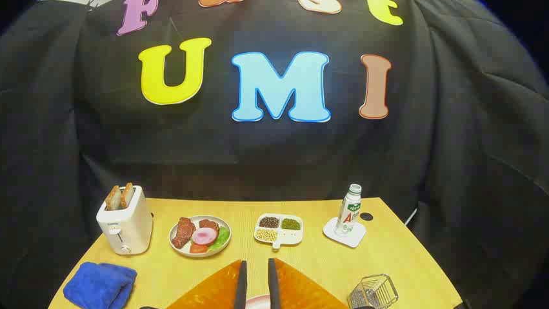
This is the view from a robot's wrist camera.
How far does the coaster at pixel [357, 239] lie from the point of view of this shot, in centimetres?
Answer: 60.2 centimetres
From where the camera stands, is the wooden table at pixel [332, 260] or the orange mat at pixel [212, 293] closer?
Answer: the orange mat
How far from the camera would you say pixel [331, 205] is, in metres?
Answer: 0.839 metres
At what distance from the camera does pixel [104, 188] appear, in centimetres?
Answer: 70.3 centimetres
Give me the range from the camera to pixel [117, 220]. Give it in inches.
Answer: 14.8 inches
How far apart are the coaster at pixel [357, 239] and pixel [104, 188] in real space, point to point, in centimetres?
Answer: 107.5 centimetres
